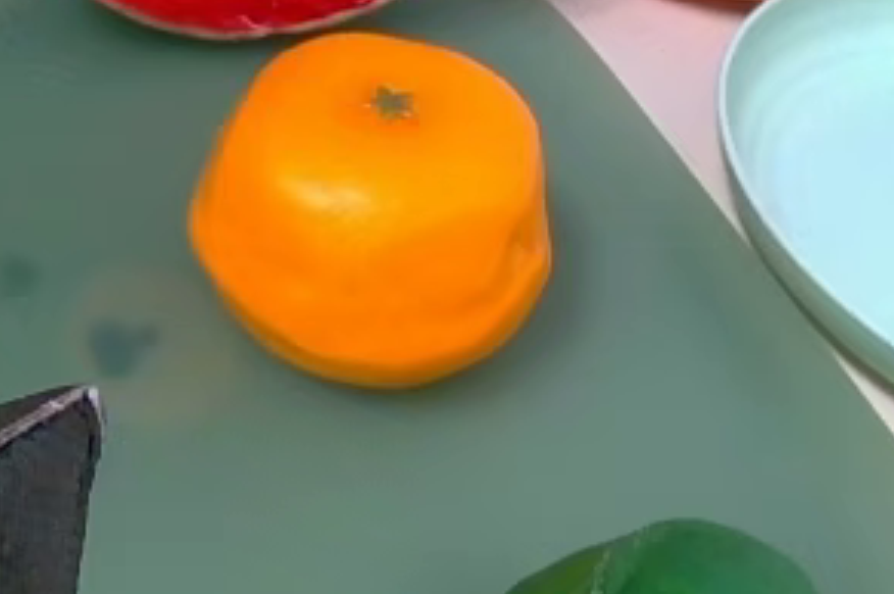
Operator: Would the orange at [368, 215] go between two walls 20 centimeters apart?
Robot: yes
Operator: Tell me the distance from the viewpoint to the orange at [368, 215]. Give it in cm. Round it.
Robot: 22
